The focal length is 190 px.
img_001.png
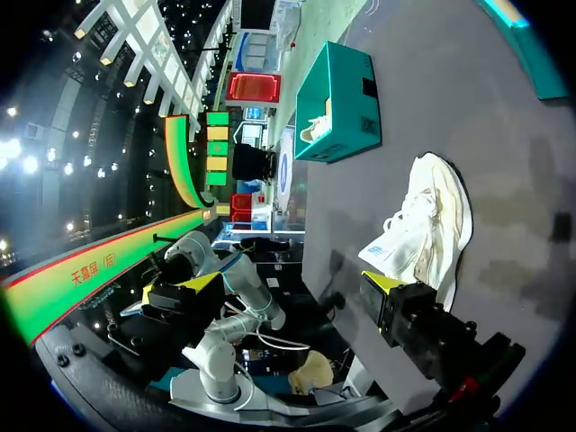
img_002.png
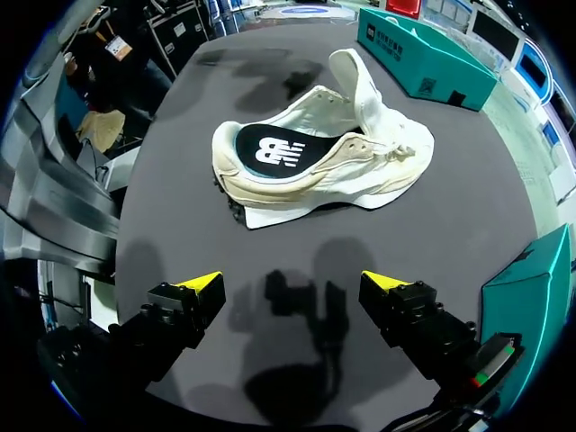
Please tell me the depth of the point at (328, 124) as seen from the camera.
0.20 m
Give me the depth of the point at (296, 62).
0.38 m
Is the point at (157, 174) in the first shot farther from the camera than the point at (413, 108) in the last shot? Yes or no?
yes
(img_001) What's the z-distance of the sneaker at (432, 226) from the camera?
0.20 m
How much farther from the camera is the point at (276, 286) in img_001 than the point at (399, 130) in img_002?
2.14 m
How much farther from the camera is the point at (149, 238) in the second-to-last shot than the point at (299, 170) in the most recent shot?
5.44 m
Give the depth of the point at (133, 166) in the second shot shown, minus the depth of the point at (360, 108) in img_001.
-0.10 m
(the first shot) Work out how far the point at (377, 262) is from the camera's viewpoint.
0.20 m
